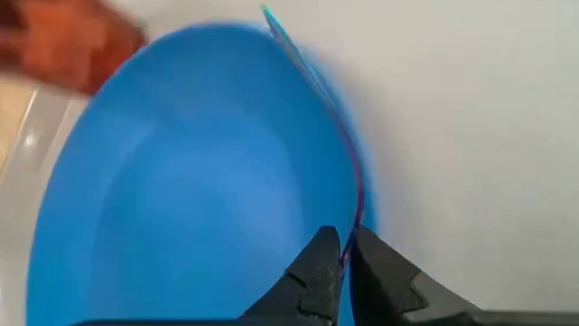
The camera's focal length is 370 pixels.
Q: The spot at (450, 202) — depth? I need it in cm. Leave out the unit.
A: 13.6
Q: Say which is more distant from the camera: the spot at (347, 117) or the spot at (187, 158).
A: spot at (187, 158)
Q: Tell me: the spot at (546, 166) or the spot at (177, 59), which is nearer the camera?
A: spot at (546, 166)
Q: The spot at (240, 272): less than 10 cm from camera?
A: No
